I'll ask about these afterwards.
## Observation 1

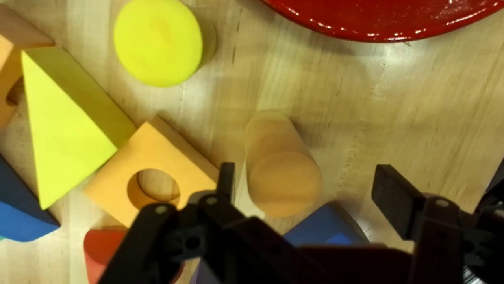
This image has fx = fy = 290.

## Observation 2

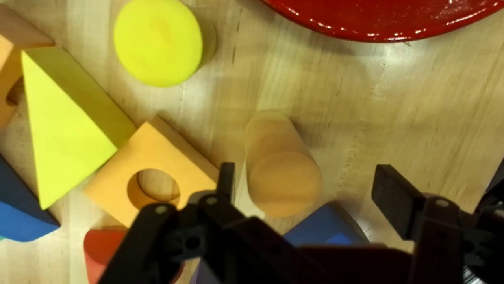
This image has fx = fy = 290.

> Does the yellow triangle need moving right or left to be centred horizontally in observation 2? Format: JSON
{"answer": "right"}
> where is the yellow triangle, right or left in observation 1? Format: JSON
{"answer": "left"}
